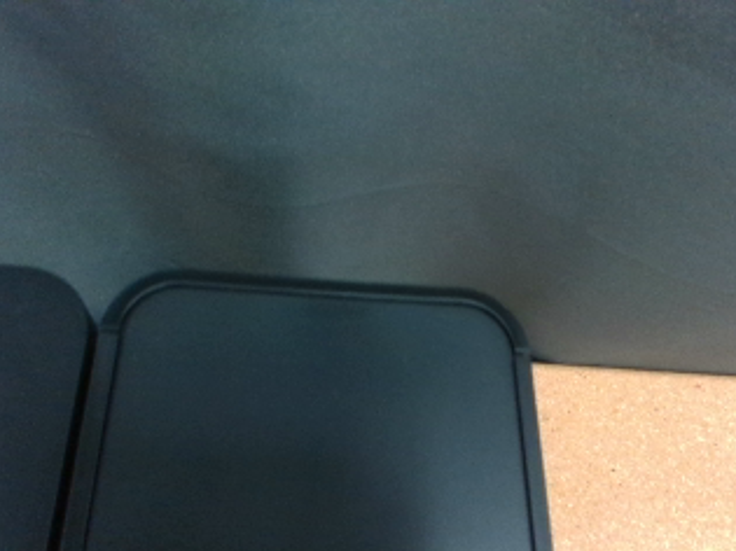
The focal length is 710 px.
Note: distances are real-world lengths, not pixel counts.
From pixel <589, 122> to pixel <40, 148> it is 262 mm.
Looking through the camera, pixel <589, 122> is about 299 mm away.
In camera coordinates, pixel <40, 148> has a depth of 360 mm.
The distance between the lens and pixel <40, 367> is 186 mm.
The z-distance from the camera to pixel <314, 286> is 209 mm.
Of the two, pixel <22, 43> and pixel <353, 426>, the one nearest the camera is pixel <353, 426>.
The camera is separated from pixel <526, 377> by 206 mm.
